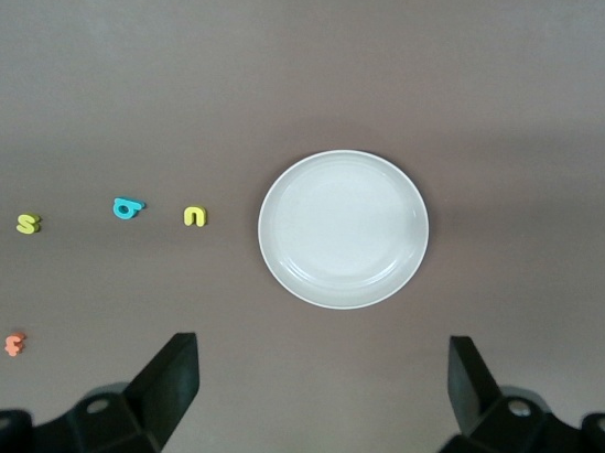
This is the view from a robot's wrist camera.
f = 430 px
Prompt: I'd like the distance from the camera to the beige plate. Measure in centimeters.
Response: Close to 51.6 cm.

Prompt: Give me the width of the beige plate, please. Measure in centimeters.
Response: 19.8 cm or so.

